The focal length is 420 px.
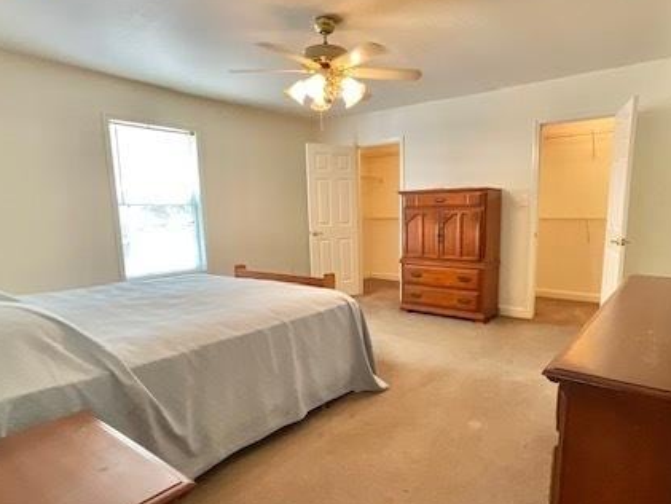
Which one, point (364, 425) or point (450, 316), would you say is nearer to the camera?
point (364, 425)

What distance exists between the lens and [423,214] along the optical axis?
471 cm

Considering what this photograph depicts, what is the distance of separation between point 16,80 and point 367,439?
12.6 feet

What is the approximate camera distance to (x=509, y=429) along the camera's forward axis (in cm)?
224

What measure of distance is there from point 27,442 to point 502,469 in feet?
6.16

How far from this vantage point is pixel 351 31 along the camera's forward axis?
3078 millimetres

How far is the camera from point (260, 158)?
5.50m

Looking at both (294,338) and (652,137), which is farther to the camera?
(652,137)

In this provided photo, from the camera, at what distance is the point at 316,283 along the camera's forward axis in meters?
3.30

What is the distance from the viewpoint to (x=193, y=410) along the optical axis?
194 centimetres

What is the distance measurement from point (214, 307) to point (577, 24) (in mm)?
3045

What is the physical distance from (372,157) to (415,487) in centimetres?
591

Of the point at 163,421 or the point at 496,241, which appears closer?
the point at 163,421

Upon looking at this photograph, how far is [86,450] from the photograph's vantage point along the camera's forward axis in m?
1.20

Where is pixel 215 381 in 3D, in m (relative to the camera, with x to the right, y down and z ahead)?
(-0.56, 0.63, 2.04)

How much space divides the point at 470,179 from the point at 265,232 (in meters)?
2.63

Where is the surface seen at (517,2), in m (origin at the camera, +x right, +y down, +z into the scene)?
(1.12, -1.50, 2.59)

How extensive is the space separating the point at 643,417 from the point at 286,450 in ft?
5.77

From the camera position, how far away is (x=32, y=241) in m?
3.78

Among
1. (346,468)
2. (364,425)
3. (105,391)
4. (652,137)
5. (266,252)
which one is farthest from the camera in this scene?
(266,252)

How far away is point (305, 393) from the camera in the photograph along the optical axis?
2.47m

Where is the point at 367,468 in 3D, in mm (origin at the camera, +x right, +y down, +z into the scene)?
(165, 1065, 1981)

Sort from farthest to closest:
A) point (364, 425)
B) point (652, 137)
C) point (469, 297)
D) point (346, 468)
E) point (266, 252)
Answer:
point (266, 252)
point (469, 297)
point (652, 137)
point (364, 425)
point (346, 468)
